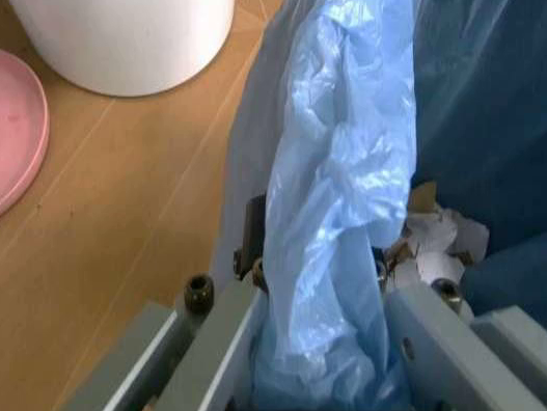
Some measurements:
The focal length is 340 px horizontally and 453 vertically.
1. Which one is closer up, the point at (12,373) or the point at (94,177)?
point at (12,373)
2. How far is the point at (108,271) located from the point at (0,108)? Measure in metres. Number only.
0.236
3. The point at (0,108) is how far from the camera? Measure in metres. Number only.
0.463
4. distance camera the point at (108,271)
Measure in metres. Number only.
0.437
